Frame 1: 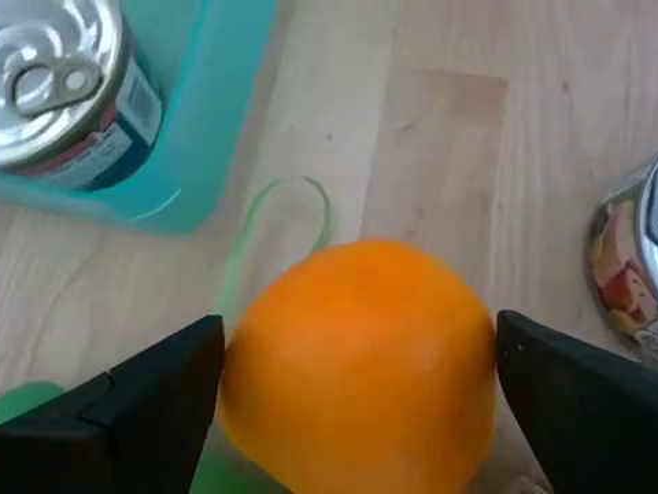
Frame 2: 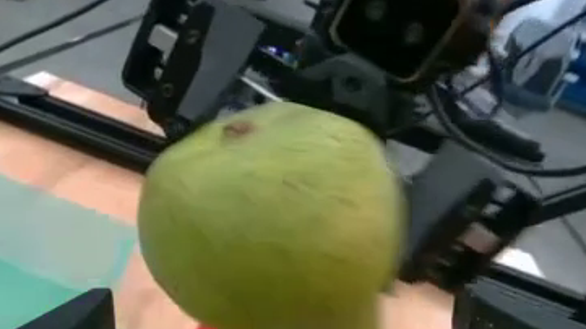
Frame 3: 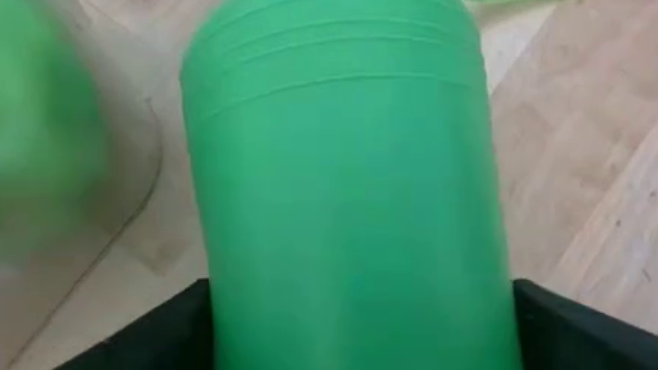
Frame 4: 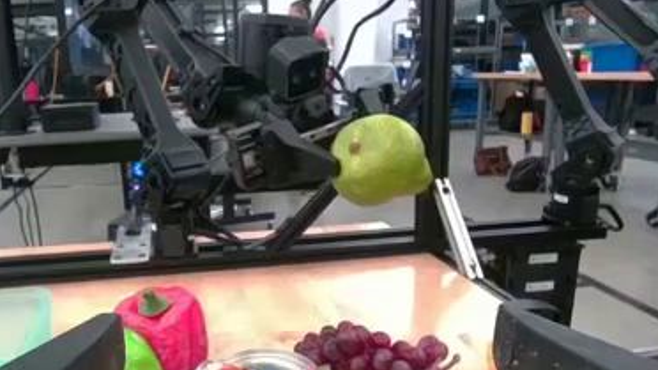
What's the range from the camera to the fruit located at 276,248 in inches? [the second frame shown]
4.9 in

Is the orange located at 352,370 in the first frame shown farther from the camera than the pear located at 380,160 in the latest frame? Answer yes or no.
no

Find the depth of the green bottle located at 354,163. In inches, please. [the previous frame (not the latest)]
3.0 in

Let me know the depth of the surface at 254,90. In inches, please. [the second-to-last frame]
3.2 in

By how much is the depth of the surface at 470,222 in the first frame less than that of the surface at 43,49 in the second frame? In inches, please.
120.2 in

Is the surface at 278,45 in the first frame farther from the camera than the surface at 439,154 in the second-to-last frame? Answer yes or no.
yes

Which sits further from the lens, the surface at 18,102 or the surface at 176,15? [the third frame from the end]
the surface at 18,102

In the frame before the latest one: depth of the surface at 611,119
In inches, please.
6.0 in

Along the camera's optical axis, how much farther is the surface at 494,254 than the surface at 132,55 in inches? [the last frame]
6.0 in

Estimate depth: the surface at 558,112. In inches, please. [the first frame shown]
6.8 in

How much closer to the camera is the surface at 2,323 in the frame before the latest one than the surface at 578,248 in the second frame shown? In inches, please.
126.5 in

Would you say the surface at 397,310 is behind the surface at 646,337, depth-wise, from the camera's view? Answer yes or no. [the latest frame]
no

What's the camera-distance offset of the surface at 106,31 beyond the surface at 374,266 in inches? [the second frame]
136.4 in

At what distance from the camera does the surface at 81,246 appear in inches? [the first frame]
6.8 in

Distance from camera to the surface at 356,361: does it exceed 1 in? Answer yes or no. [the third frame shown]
yes

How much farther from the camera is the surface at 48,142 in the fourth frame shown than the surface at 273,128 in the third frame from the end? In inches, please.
38.5 in

